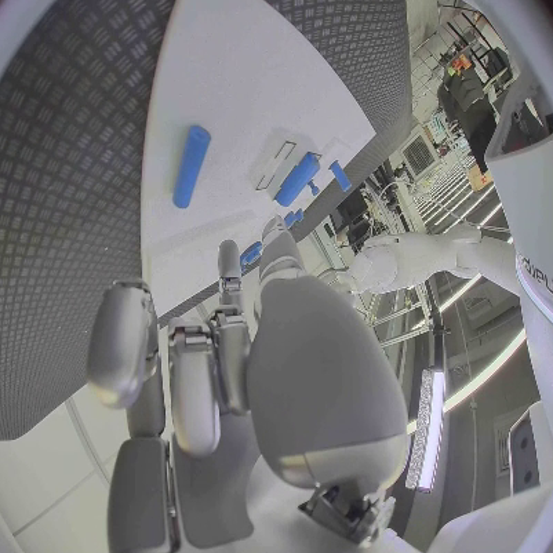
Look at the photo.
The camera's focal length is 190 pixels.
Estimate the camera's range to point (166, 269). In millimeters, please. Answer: ~213 millimeters.
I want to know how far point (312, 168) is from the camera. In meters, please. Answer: ~0.188 meters.
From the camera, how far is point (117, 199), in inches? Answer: ~3.6 inches.
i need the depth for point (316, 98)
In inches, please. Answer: ~5.5 inches.
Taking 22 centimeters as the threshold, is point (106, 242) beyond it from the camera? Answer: No.
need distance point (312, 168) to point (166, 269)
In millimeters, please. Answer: ~200 millimeters.
